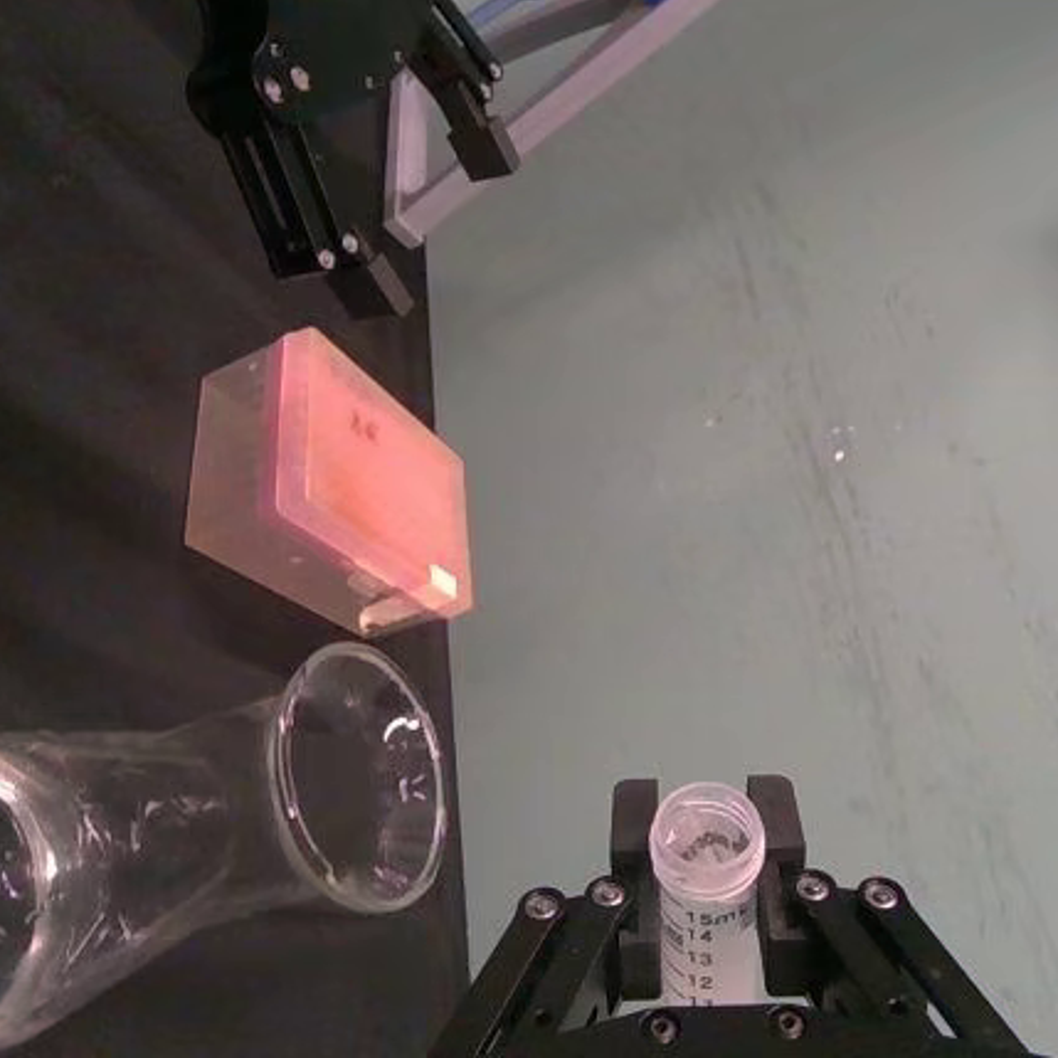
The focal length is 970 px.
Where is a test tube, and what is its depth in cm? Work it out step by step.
Pixel: (709, 837)
Edges: (662, 893), (753, 893)
Size in the image = 753 - 662 = 91 px
Real size ≈ 1.3 cm
Distance from the camera = focal length · real size / size in the image = 970 · 1.3 / 91 = 13.9 cm
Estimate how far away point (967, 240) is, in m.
0.92
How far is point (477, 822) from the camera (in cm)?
85.3
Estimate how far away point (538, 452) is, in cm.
99.9
